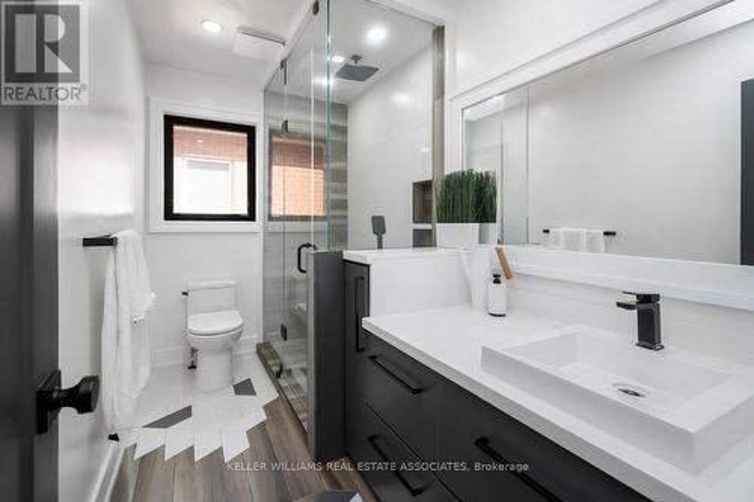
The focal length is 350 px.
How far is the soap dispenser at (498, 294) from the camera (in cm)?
152.0
